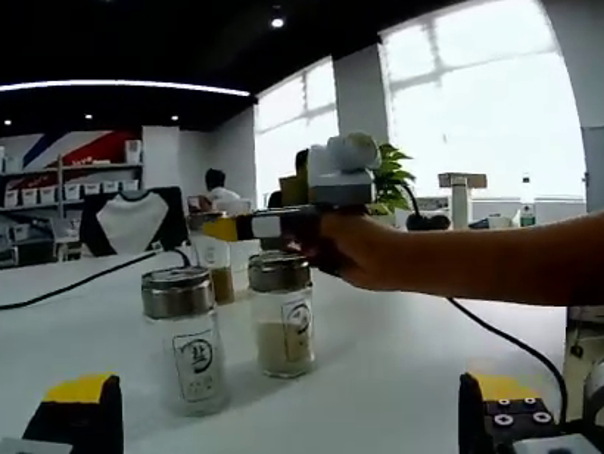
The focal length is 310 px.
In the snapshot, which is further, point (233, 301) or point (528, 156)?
point (528, 156)

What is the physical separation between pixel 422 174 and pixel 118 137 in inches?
185.93

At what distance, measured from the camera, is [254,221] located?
311 millimetres

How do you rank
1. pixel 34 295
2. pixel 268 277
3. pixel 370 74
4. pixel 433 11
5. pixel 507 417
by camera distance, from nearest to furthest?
1. pixel 507 417
2. pixel 268 277
3. pixel 34 295
4. pixel 433 11
5. pixel 370 74

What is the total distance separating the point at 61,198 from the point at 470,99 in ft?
17.080

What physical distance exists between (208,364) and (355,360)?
12.2cm

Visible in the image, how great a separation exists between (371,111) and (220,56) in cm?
209.4

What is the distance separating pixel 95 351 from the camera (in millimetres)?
231

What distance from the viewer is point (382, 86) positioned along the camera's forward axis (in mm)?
2701

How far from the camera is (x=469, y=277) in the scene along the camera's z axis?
0.754 feet

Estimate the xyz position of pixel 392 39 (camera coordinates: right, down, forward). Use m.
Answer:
(0.910, -1.882, 2.592)

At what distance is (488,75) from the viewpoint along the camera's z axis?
1.946 metres

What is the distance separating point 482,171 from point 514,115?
0.539m

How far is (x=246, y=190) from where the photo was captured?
471.7 centimetres

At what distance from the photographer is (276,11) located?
2361 millimetres

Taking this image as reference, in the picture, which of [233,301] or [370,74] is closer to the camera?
[233,301]

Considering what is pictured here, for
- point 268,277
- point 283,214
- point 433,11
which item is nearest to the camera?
point 268,277

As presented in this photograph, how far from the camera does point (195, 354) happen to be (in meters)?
0.156

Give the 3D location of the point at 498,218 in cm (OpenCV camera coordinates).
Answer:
(55.6, -3.0, 75.0)

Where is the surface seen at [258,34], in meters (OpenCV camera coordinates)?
(-0.473, -2.188, 3.005)

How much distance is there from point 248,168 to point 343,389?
4651 millimetres

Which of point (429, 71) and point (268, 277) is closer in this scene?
point (268, 277)

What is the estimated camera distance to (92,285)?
506 mm
